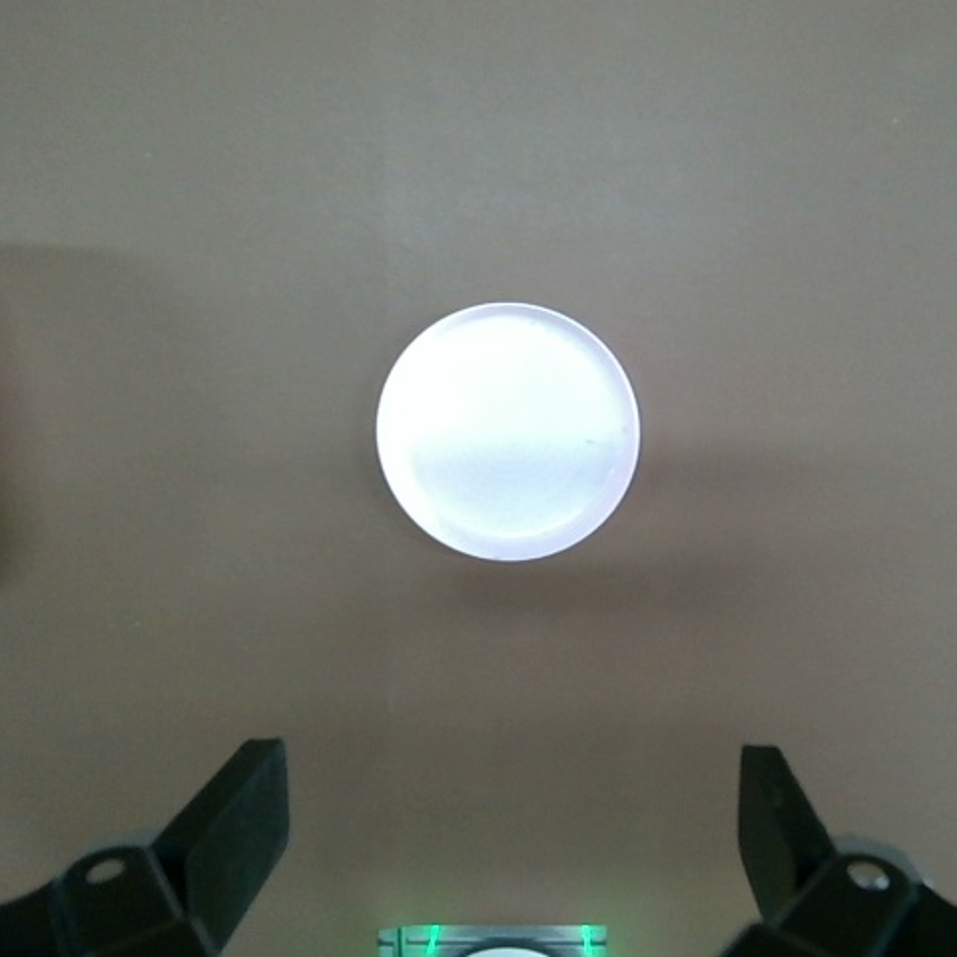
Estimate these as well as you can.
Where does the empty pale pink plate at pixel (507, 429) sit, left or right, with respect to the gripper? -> Left, as far as I can tell.
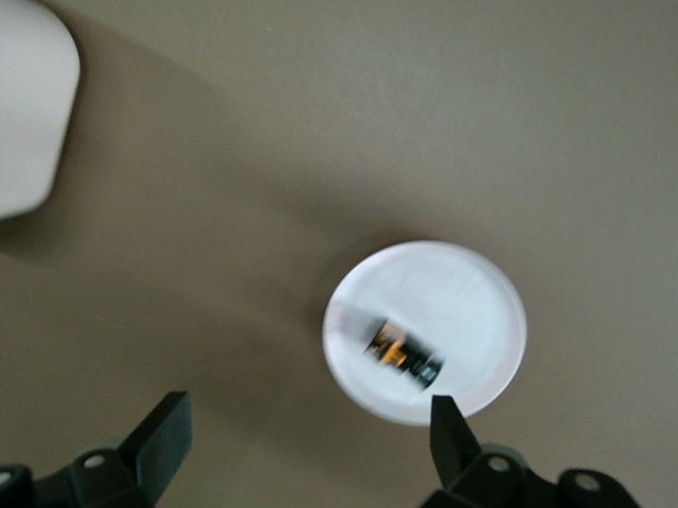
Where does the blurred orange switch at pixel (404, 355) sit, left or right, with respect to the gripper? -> Right, as far as I can tell.
